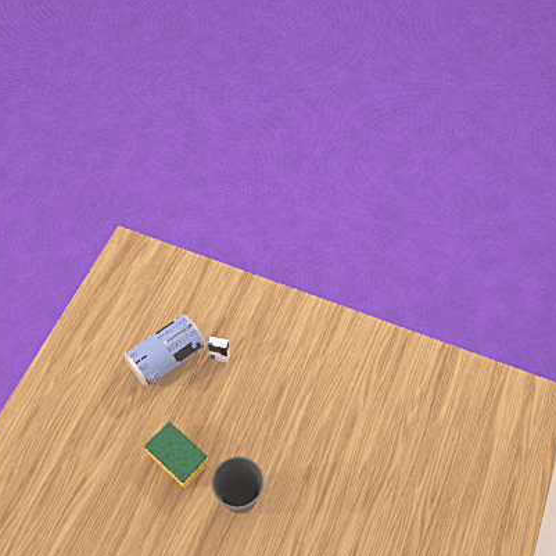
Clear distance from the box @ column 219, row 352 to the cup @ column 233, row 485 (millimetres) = 191 mm
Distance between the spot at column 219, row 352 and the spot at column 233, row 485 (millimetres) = 217 mm
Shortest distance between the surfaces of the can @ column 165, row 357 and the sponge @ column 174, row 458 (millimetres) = 76 mm
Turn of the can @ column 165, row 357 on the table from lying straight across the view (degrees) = 39°
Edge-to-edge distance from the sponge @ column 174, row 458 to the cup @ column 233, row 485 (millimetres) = 40 mm
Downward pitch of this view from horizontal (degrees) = 59°
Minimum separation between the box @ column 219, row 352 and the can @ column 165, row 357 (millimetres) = 11 mm
